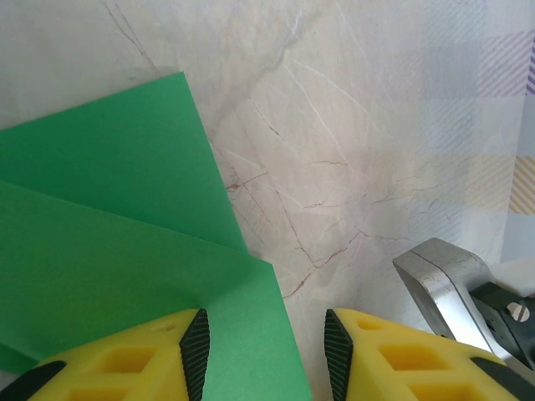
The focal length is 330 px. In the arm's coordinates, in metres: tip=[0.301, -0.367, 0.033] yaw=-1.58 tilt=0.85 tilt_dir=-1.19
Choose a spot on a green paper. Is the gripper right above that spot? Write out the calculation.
Green paper: at (101, 210)
Where the gripper would land: (230, 308)
Gap right in the picture ≈ -0.036 m
Gap up in the picture ≈ 0.037 m
Picture right, in the arm's axes = (cos(yaw), sin(yaw)) = (cos(-1.58), sin(-1.58)) = (-0.009, -1.000)
Picture up, in the arm's axes = (-sin(yaw), cos(yaw)) = (1.000, -0.009)
Move = gap right · picture right + gap up · picture up = -0.036 · (-0.009, -1.000) + 0.037 · (1.000, -0.009) = (0.037, 0.036) m
New position = tip + move = (0.301, -0.367) + (0.037, 0.036) = (0.338, -0.331) m
Distance to move = √(0.037² + 0.036²) = 0.052 m
Lined up (within 0.02 m)? 0.052 ≥ 0.02, so no
